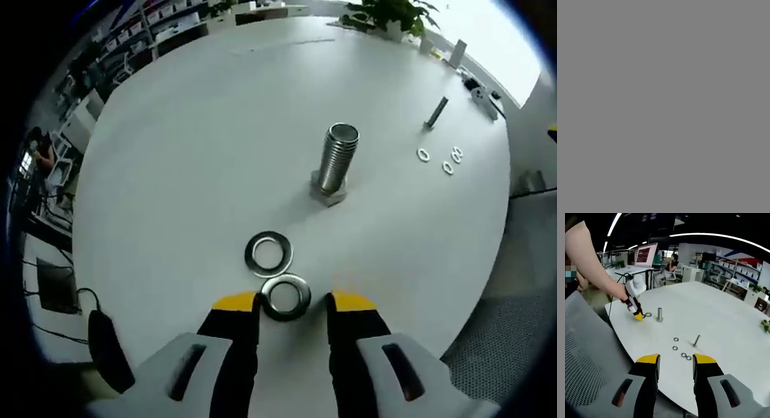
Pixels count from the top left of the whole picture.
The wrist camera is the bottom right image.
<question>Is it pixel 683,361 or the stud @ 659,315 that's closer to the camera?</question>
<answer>Of pixel 683,361 and the stud @ 659,315, the lower depth value goes to pixel 683,361.</answer>
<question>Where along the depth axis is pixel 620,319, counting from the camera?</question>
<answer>From where the picture was taken, pixel 620,319 is about 413 mm away.</answer>
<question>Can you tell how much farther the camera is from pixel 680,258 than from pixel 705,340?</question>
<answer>The distance from the camera to pixel 680,258 exceeds that to pixel 705,340 by 5088 mm.</answer>
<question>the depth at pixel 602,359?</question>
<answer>Pixel 602,359 appears at a camera distance of 181 mm.</answer>
